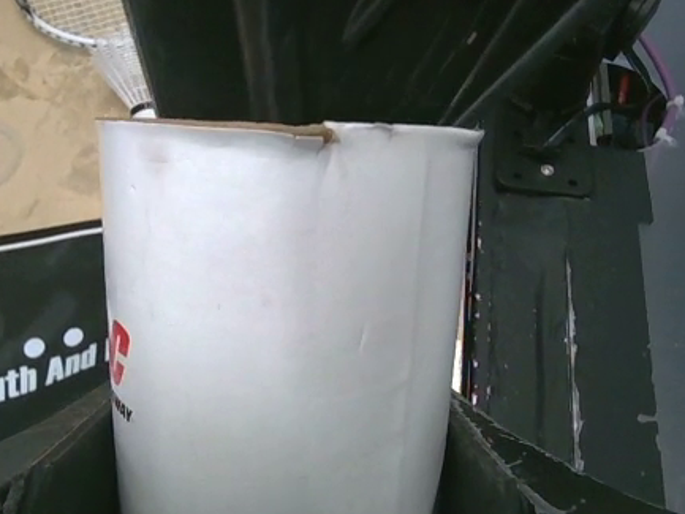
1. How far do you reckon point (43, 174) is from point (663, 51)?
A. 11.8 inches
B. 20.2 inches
B
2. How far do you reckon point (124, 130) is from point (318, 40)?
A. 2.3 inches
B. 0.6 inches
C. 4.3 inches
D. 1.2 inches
D
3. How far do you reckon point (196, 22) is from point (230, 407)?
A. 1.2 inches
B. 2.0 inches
B
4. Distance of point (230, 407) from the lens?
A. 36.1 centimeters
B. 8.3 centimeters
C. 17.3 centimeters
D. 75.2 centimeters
B
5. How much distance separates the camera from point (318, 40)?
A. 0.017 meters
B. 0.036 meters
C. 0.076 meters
C
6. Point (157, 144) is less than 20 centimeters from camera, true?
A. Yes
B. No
A
